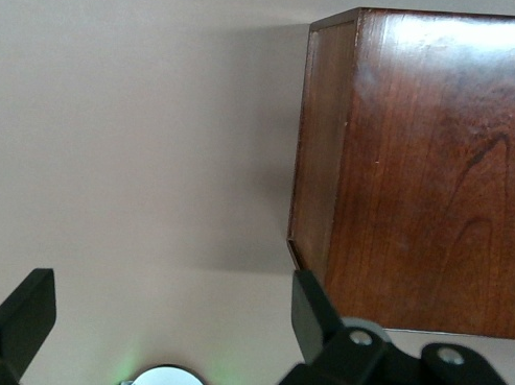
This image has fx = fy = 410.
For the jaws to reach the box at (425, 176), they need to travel 244 millimetres right, 1 millimetre up and 252 millimetres forward.
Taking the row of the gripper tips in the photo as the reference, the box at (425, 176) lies above it.
